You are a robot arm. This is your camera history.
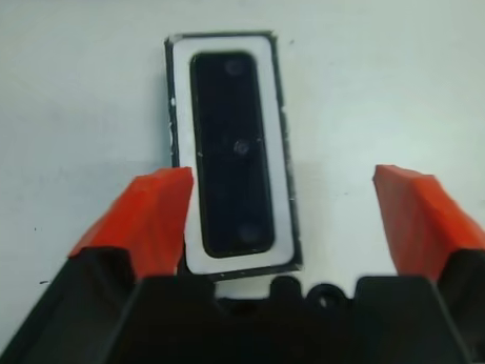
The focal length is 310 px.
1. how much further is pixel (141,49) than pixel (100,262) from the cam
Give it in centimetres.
9.6 cm.
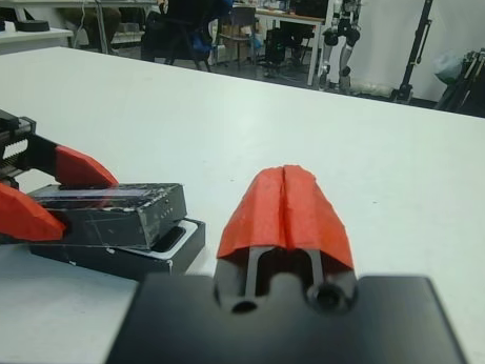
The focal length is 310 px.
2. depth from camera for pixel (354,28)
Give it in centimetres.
277.7 cm.
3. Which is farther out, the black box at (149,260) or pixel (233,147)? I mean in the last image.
Pixel (233,147).
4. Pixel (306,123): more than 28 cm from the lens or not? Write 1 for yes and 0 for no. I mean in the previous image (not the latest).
0
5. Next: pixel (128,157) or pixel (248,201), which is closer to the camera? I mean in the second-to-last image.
Pixel (248,201).
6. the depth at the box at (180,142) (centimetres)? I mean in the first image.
13.8 cm.
